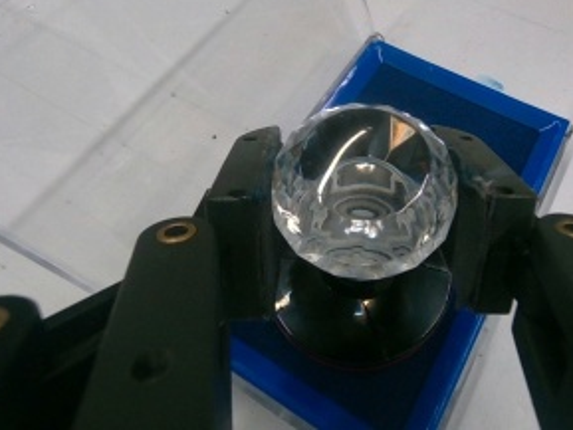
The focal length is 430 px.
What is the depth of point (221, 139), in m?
0.174
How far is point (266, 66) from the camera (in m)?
0.192
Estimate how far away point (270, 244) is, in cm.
8.7
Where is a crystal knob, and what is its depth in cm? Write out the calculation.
Position in the image: (363, 181)
Endpoints: (272, 192), (455, 192)
Size in the image = 455 - 272 = 183 px
Real size ≈ 3.7 cm
Distance = focal length × real size / size in the image = 430 × 3.7 / 183 = 8.7 cm
